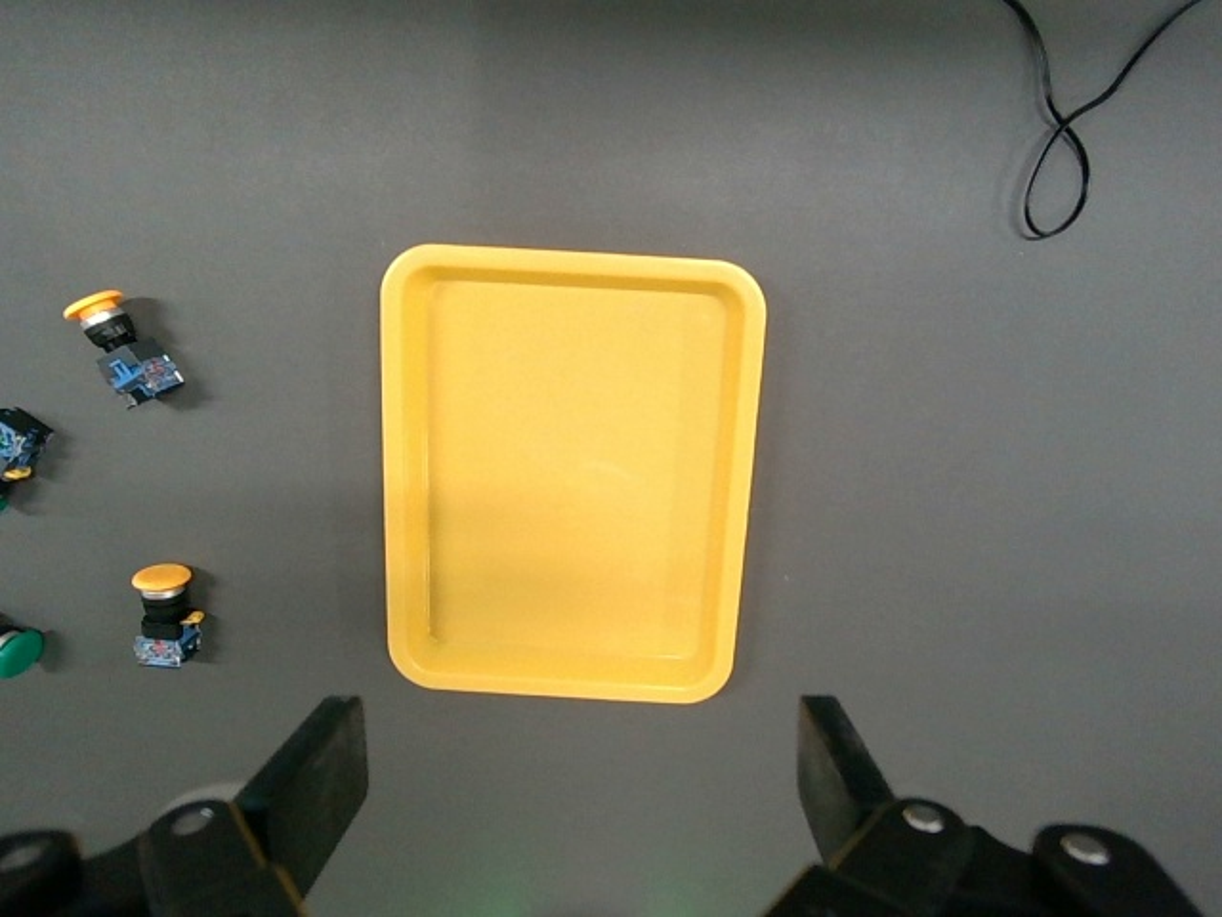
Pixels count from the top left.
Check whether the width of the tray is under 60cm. yes
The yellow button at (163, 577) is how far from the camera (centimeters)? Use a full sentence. The yellow button at (163, 577) sits 57.1cm from the camera.
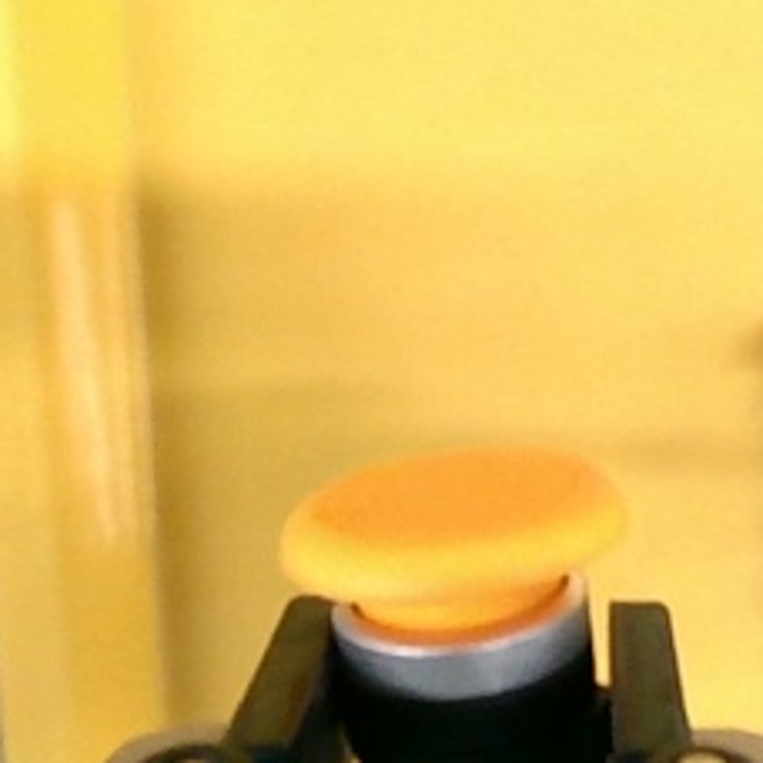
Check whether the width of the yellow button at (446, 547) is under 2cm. no
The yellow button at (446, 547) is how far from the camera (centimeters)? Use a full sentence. The yellow button at (446, 547) sits 14.4cm from the camera.
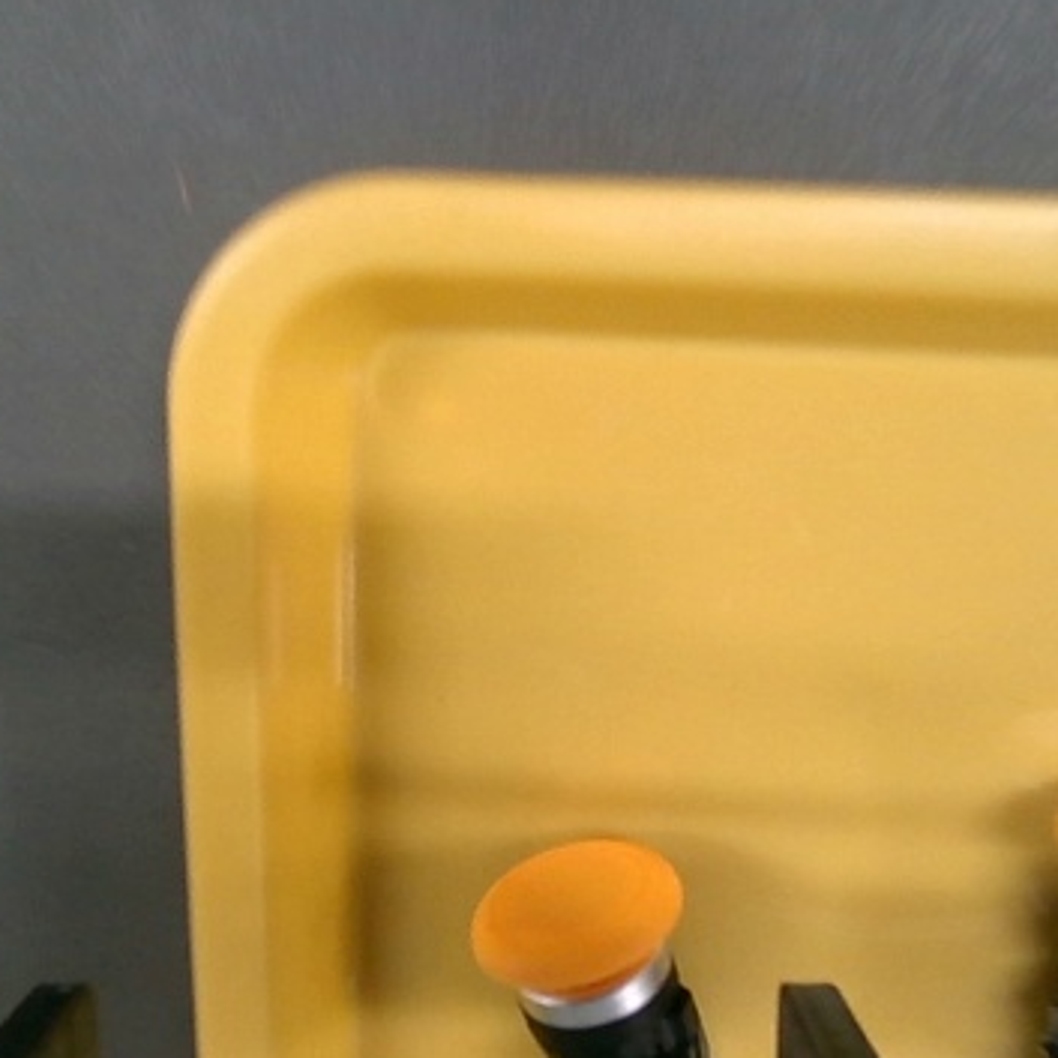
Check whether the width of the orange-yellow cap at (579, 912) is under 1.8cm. no
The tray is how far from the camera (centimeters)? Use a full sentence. The tray sits 21.6cm from the camera.
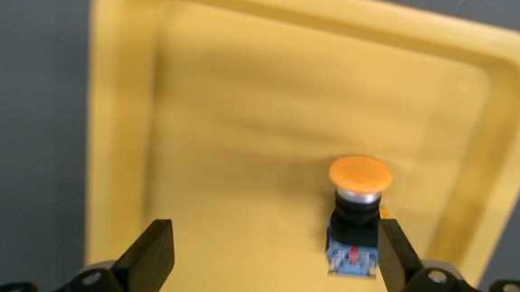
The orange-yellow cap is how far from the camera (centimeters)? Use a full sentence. The orange-yellow cap sits 22.2cm from the camera.
